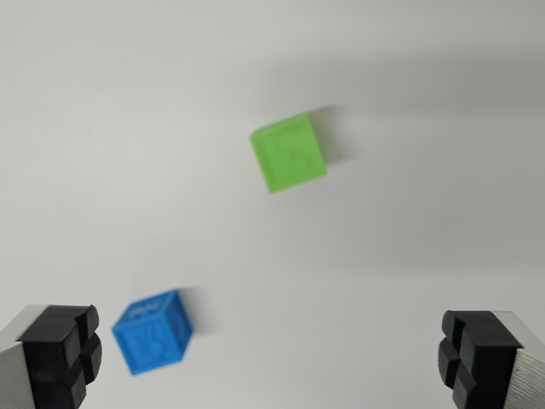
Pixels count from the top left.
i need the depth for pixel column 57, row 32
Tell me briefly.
It's 15.7 in away.
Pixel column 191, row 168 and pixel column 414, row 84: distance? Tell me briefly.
Looks like 8.9 in.
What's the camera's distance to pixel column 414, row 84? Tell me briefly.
About 15.9 in.
